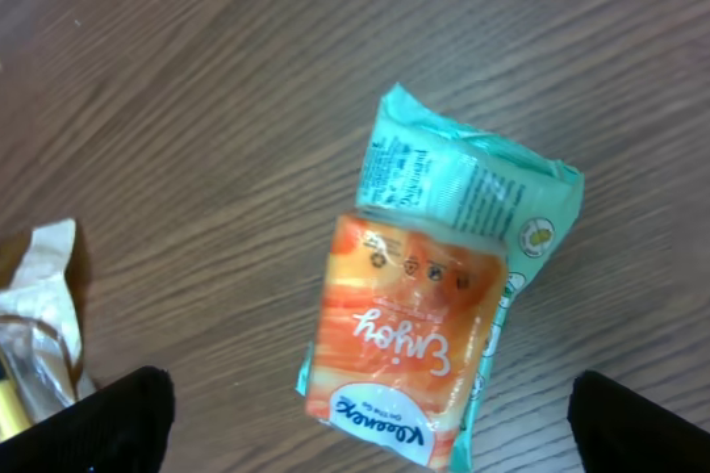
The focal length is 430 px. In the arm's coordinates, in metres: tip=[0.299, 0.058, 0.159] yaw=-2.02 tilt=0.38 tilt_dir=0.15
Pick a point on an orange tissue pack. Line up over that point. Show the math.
Orange tissue pack: pixel (417, 275)
Where the gripper would land: (400, 334)
Offset right in the picture ≈ 0.005 m
Offset up in the picture ≈ 0.019 m
Picture right, in the arm's axes = (cos(yaw), sin(yaw)) = (cos(-2.02), sin(-2.02)) = (-0.434, -0.901)
Picture up, in the arm's axes = (-sin(yaw), cos(yaw)) = (0.901, -0.434)
Move = offset right × picture right + offset up × picture up = 0.005 × (-0.434, -0.901) + 0.019 × (0.901, -0.434) = (0.015, -0.013) m
Target = tip + move = (0.299, 0.058) + (0.015, -0.013) = (0.314, 0.045) m
Distance to move = √(0.015² + (-0.013)²) = 0.01985 m
Lined up already (within 0.02 m)? 0.01985 < 0.02, so yes
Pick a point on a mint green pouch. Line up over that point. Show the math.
Mint green pouch: pixel (449, 175)
Where the gripper would land: (400, 334)
Offset right in the picture ≈ 0.012 m
Offset up in the picture ≈ 0.048 m
Picture right, in the arm's axes = (cos(yaw), sin(yaw)) = (cos(-2.02), sin(-2.02)) = (-0.434, -0.901)
Picture up, in the arm's axes = (-sin(yaw), cos(yaw)) = (0.901, -0.434)
Move = offset right × picture right + offset up × picture up = 0.012 × (-0.434, -0.901) + 0.048 × (0.901, -0.434) = (0.038, -0.032) m
Target = tip + move = (0.299, 0.058) + (0.038, -0.032) = (0.337, 0.026) m
Distance to move = √(0.038² + (-0.032)²) = 0.050 m
Lined up already (within 0.02 m)? 0.050 ≥ 0.02, so no
